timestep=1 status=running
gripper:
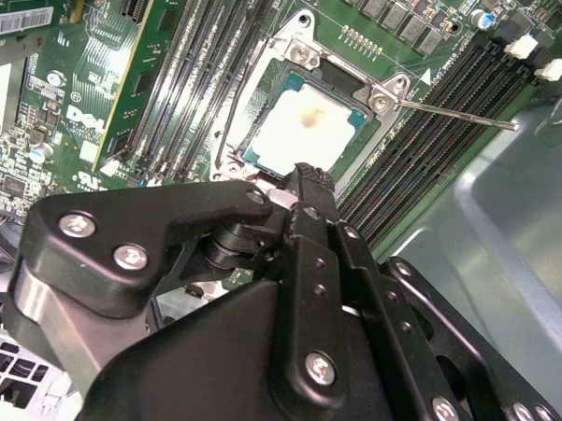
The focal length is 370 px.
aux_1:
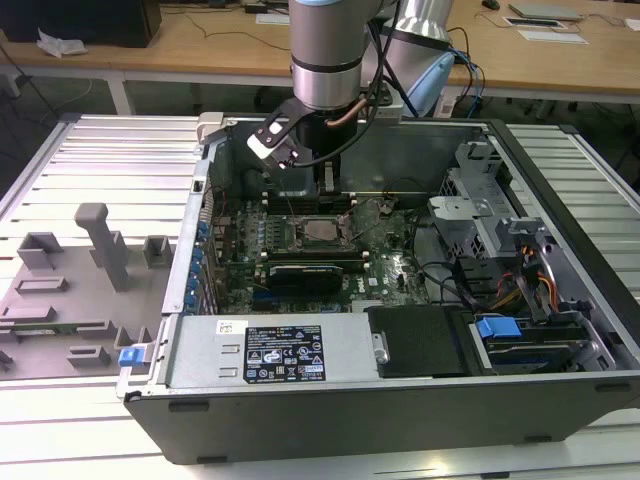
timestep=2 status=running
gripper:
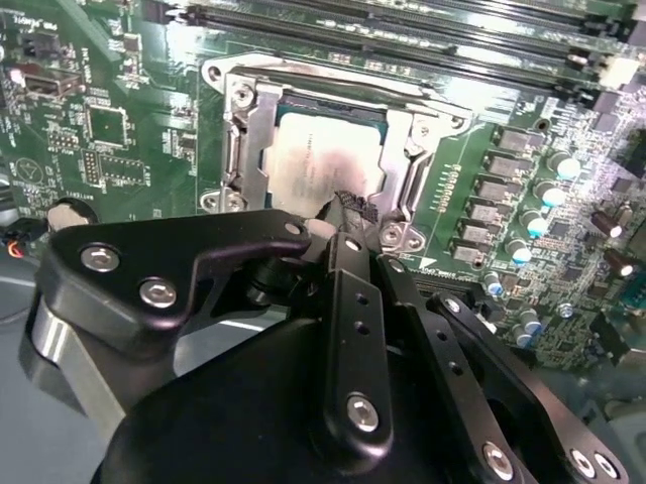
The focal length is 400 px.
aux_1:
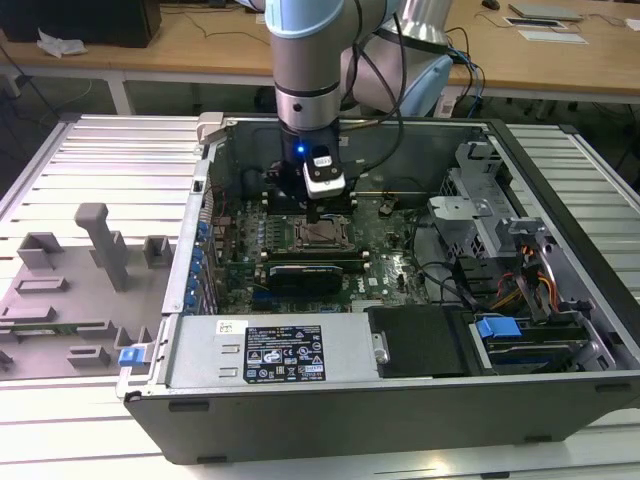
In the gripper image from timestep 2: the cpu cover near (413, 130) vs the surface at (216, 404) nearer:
surface at (216, 404)
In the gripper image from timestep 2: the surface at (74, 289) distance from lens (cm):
6.5
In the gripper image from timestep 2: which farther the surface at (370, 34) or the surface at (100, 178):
surface at (100, 178)
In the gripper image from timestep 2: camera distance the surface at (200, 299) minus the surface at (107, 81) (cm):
-6.4
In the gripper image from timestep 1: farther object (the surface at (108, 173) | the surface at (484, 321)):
surface at (108, 173)
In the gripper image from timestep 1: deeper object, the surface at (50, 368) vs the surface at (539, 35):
surface at (50, 368)
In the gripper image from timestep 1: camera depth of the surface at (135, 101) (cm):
16.9
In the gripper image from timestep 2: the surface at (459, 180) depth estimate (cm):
16.5
